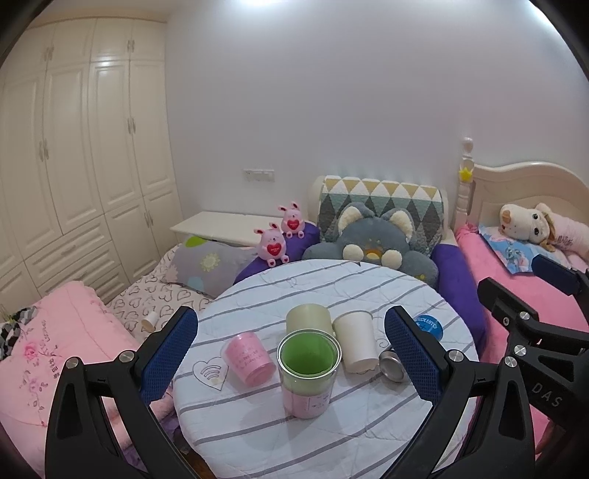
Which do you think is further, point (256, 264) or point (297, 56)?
point (297, 56)

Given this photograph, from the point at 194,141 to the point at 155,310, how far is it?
132.3cm

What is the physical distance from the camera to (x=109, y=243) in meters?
1.367

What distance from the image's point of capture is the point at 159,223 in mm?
1804

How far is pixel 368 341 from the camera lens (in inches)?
12.00

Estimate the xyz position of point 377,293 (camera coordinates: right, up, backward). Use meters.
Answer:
(0.194, -0.114, -0.468)

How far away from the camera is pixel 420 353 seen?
0.070 meters

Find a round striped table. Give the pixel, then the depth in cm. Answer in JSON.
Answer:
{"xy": [331, 435], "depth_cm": 21.4}

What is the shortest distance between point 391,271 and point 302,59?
1.258 metres

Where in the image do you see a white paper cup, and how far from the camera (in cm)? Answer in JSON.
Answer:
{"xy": [356, 345], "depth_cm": 30.0}

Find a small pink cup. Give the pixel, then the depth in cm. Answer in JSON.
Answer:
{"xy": [247, 358], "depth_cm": 28.9}

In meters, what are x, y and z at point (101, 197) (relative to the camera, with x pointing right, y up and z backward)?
(-1.406, 0.333, -1.241)

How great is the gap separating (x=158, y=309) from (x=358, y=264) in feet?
3.420

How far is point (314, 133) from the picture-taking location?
1217mm

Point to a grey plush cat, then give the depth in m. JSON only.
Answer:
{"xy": [372, 243], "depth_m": 0.961}

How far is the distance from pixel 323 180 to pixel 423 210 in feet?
1.848

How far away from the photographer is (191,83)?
1.373 metres

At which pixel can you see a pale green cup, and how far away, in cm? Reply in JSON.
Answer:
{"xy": [308, 319], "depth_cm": 33.1}

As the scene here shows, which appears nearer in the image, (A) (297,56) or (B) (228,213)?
(A) (297,56)

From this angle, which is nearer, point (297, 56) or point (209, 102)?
point (297, 56)

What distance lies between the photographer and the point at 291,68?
1.072 metres

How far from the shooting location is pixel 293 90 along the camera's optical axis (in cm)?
113.8
